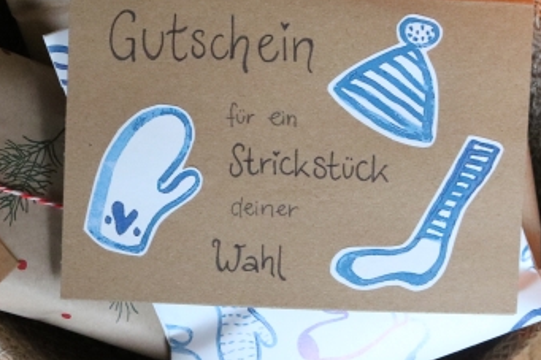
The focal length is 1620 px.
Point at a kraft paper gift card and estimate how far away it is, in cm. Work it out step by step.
Pixel: (295, 146)
Endpoints: (70, 140), (524, 156)
Span in pixels = √((524 − 70)² + (156 − 140)²) = 454 px
True span ≈ 16.3 cm
Depth = focal length × true span / span in pixels = 1620 × 16.3 / 454 = 58.2 cm
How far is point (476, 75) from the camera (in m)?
0.58
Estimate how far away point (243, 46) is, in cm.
57.5
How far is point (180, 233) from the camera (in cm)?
58.6
